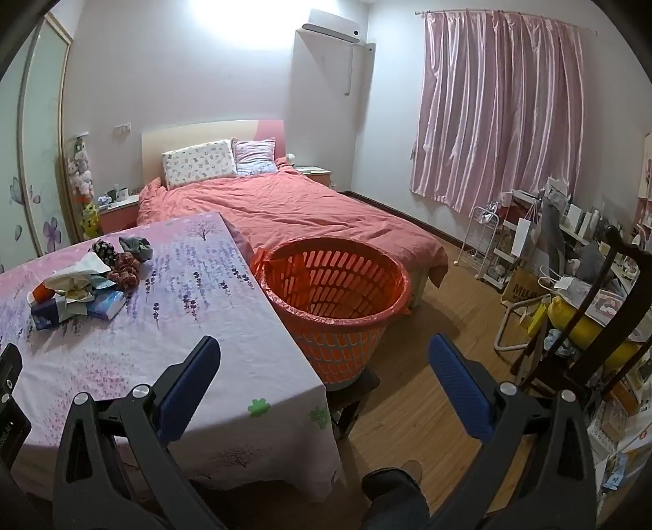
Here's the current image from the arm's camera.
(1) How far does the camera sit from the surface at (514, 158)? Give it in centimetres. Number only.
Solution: 160
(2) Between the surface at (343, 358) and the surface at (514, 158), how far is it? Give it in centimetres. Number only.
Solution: 229
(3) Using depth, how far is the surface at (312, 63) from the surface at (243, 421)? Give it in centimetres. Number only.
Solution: 318
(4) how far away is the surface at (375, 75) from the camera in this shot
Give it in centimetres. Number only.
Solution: 248
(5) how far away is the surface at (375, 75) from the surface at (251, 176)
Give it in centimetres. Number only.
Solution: 211
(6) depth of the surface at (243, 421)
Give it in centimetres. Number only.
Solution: 21
